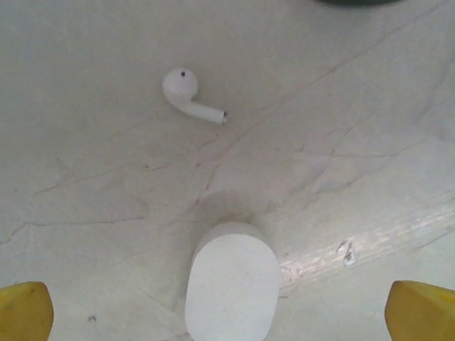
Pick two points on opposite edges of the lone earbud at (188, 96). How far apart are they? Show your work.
Actual size ~ 2.8 cm
Edge pixels: (168, 72), (208, 120)
Size in the image = sqrt((208 - 168)**2 + (120 - 72)**2) = 62 px
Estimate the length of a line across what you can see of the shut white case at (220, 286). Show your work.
Actual size ~ 4.0 cm
Edge pixels: (188, 280), (277, 298)
Size in the image = sqrt((277 - 188)**2 + (298 - 280)**2) = 91 px
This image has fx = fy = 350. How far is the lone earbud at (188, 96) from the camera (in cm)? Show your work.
Depth = focal length * actual size / size in the image = 350 * 2.8 / 62 = 15.8 cm
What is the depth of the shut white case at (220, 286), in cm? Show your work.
Depth = focal length * actual size / size in the image = 350 * 4.0 / 91 = 15.4 cm
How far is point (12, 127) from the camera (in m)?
0.167
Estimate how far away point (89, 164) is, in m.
0.170
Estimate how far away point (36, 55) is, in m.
0.162
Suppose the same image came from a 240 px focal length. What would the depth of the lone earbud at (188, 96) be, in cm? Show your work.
Depth = focal length * actual size / size in the image = 240 * 2.8 / 62 = 10.8 cm
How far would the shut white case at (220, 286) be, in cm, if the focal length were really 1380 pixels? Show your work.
Depth = focal length * actual size / size in the image = 1380 * 4.0 / 91 = 60.7 cm
